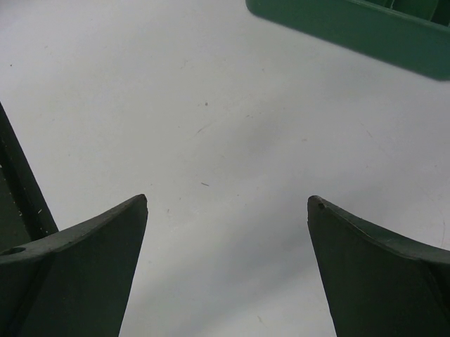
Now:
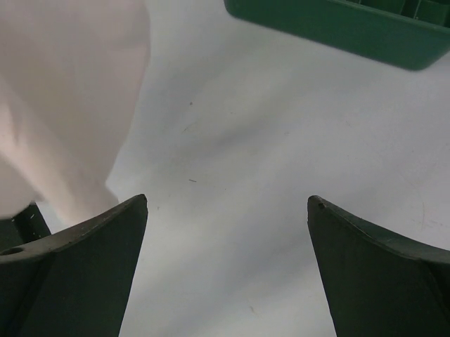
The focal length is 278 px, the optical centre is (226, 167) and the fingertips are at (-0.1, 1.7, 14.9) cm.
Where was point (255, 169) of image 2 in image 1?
[266, 172]
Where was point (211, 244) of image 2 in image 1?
[217, 247]
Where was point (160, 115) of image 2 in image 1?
[174, 115]
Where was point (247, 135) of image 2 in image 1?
[260, 138]
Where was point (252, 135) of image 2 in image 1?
[265, 137]
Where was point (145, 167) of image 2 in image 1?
[156, 168]
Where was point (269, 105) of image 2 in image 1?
[284, 108]
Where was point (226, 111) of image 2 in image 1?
[241, 112]
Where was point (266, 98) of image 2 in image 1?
[281, 101]
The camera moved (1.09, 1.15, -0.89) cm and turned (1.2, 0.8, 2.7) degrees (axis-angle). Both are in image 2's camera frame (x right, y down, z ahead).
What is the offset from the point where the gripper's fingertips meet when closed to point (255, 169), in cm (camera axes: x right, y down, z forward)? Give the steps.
In image 1: (266, 172)
Lens distortion: small
Without the rotation = (266, 172) rotated by (-1.2, -0.8, -2.7) degrees = (262, 176)
Shift in x = 262 − 255 = 7 px, too small to triangulate
Depth ≈ 34.7 cm
Right of the camera = (x − centre x) × depth / focal length = (255 − 226) × 34.7 / 278 = 3.6 cm
Down from the camera = (y − centre y) × depth / focal length = (169 − 167) × 34.7 / 278 = 0.2 cm
From the fingertips = (right, down, depth) − fingertips = (3.6, 0.2, 34.7) − (-0.1, 1.7, 14.9) = (3.7, -1.5, 19.8) cm
Between the fingers? no
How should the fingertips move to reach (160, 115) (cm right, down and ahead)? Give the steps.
In image 1: (174, 115)
Lens distortion: small
Without the rotation = (174, 115) rotated by (-1.2, -0.8, -2.7) degrees = (168, 123)
Shift in x = 168 − 160 = 8 px, too small to triangulate
Depth ≈ 37.7 cm
Right of the camera = (x − centre x) × depth / focal length = (160 − 226) × 37.7 / 278 = -9.0 cm
Down from the camera = (y − centre y) × depth / focal length = (115 − 167) × 37.7 / 278 = -7.1 cm
From the fingertips = (right, down, depth) − fingertips = (-9.0, -7.1, 37.7) − (-0.1, 1.7, 14.9) = (-8.9, -8.8, 22.8) cm
Between the fingers? no
